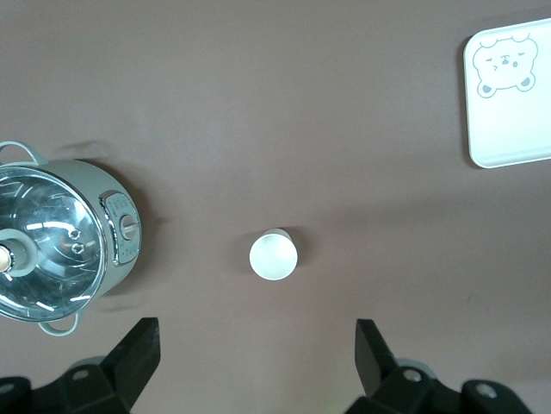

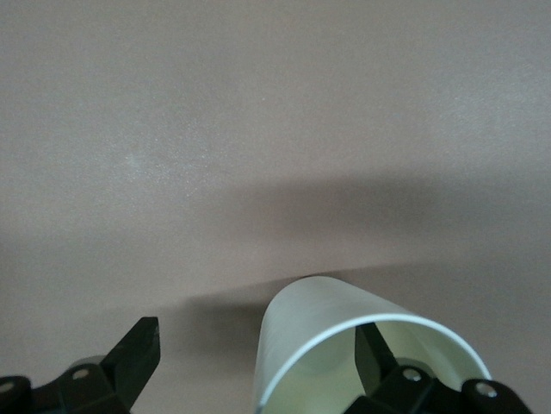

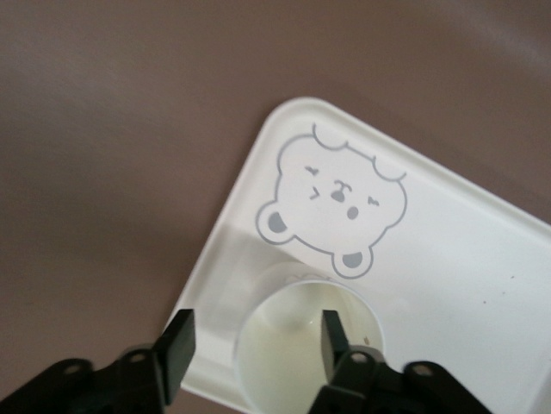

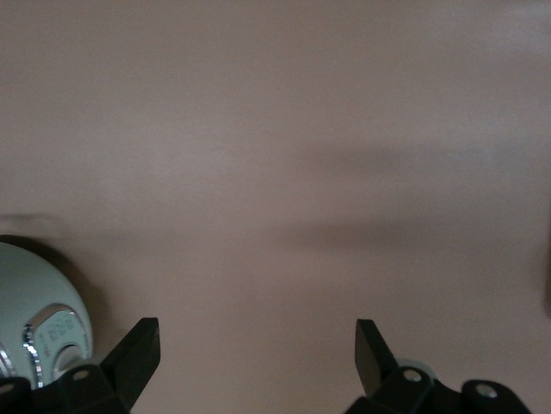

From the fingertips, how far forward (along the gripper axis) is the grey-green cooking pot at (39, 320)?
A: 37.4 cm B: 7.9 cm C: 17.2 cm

C

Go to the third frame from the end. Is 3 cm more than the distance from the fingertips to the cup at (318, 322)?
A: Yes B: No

B

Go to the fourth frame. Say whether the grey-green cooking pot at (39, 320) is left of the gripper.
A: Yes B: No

A

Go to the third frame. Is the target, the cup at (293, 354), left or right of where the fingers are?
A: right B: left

A

